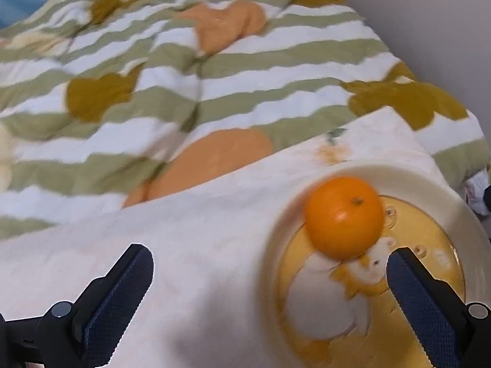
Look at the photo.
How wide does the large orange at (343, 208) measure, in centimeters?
about 5 cm

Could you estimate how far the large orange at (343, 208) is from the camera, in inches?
about 7 in

